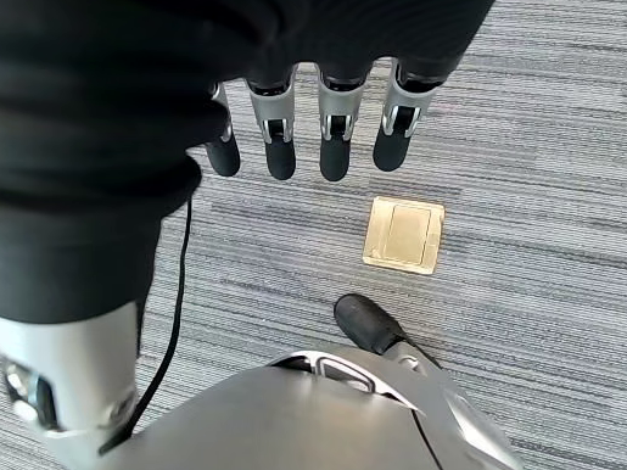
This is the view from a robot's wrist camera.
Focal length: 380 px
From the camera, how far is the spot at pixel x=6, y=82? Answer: Approximately 4.6 cm.
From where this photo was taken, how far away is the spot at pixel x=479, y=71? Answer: The camera is 63.8 cm from the spot at pixel x=479, y=71.
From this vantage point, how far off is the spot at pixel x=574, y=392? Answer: 54.0 cm or so.
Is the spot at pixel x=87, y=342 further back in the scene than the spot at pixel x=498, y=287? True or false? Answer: false
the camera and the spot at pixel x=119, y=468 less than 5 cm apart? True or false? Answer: false
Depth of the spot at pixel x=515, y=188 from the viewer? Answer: Estimated at 59.1 cm.
